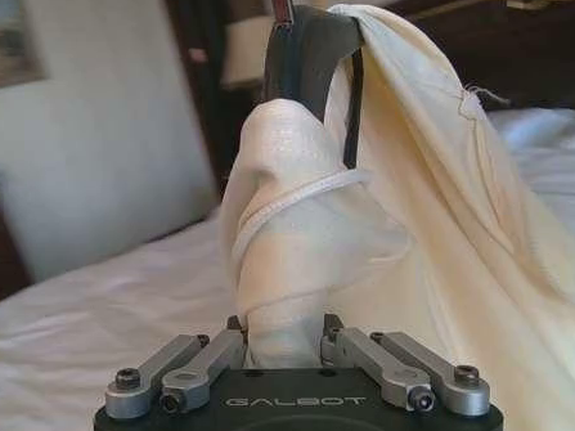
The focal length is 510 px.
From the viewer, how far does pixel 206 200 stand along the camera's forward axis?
4.075 metres

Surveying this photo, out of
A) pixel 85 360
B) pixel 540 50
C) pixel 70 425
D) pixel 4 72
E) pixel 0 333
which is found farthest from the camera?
pixel 4 72

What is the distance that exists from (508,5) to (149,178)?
105.71 inches

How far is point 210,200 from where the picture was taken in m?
4.097

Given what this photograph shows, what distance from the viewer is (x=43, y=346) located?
107.9 centimetres

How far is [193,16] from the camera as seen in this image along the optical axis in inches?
143.90

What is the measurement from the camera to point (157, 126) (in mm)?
3767

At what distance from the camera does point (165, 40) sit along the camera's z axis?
375.8 cm

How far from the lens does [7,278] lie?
2.744 metres

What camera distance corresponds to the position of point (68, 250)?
3.405m

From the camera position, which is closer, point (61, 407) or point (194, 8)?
point (61, 407)

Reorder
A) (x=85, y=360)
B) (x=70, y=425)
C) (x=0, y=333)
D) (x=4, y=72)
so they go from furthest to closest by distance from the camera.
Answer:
(x=4, y=72), (x=0, y=333), (x=85, y=360), (x=70, y=425)

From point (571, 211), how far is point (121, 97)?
3.241m

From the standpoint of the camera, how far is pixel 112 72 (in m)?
3.524

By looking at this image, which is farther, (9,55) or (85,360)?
(9,55)

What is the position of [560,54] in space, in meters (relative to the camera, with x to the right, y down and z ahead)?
(0.933, -0.553, 1.785)

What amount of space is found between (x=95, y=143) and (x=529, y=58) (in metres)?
2.747

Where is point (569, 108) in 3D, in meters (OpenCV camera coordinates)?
(0.986, -0.376, 1.832)

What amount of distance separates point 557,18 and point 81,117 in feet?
9.386

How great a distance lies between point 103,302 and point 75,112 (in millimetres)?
2531

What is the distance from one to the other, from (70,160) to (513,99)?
2.738 metres

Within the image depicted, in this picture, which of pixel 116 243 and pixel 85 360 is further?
pixel 116 243

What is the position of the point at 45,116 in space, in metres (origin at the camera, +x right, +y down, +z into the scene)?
(-1.608, -0.660, 3.253)
